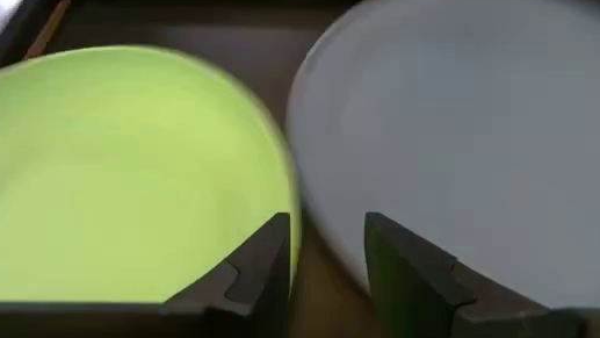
### Please tell me the depth of the point at 69,166 as seen from the camera. Give it in centimeters. Number only.
21.8

### What is the depth value of the green plate at 91,181? Give it in centimeters. Number only.
21.4

